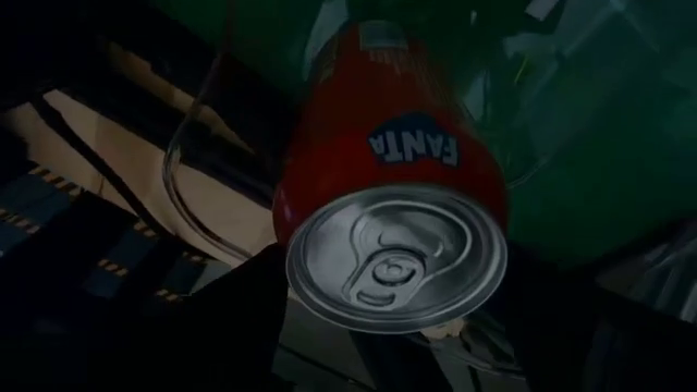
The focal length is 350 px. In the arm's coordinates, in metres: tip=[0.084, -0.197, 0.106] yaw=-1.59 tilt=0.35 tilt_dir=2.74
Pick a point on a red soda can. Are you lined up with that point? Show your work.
Red soda can: at (390, 210)
Spot straight below the gripper: (383, 260)
Offset right in the picture ≈ 0.000 m
Offset up in the picture ≈ 0.028 m
Picture right, in the arm's axes = (cos(yaw), sin(yaw)) = (cos(-1.59), sin(-1.59)) = (-0.019, -1.000)
Picture up, in the arm's axes = (-sin(yaw), cos(yaw)) = (1.000, -0.019)
Move = offset right × picture right + offset up × picture up = 0.000 × (-0.019, -1.000) + 0.028 × (1.000, -0.019) = (0.028, -0.001) m
New position = tip + move = (0.084, -0.197) + (0.028, -0.001) = (0.112, -0.198) m
Length of the move = √(0.028² + (-0.001)²) = 0.028 m
Lined up (within 0.02 m)? 0.028 ≥ 0.02, so no
